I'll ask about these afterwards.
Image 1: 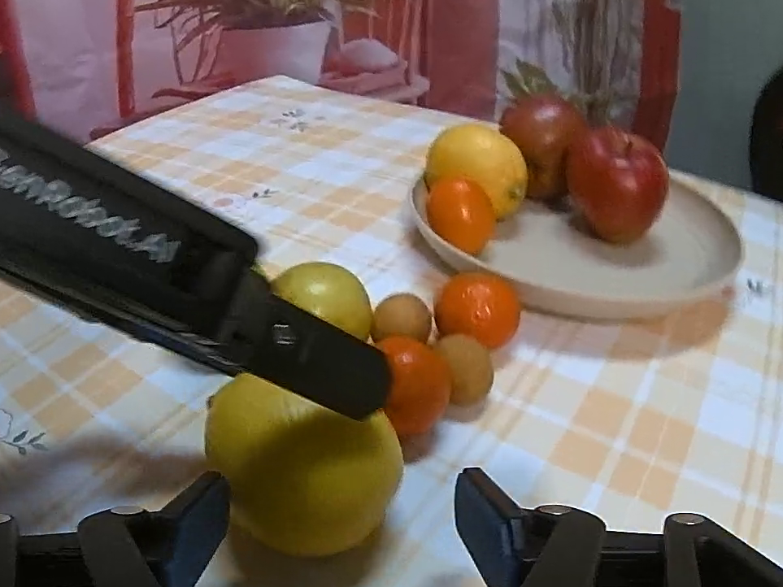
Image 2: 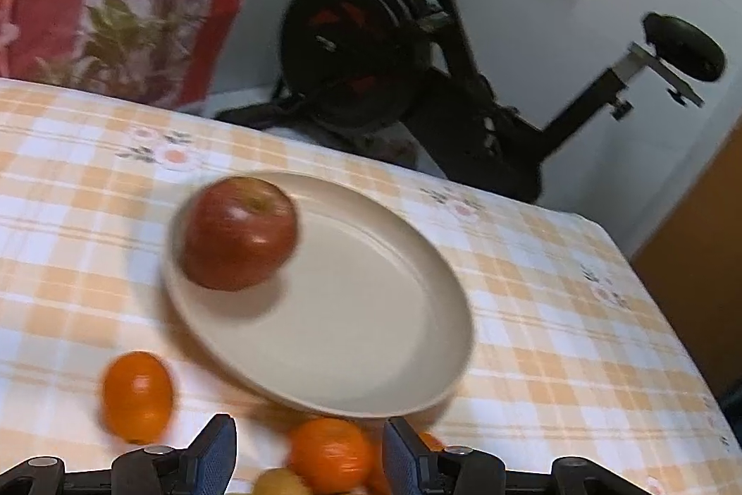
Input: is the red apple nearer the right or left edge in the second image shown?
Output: Left
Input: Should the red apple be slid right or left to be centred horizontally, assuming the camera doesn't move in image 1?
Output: Left
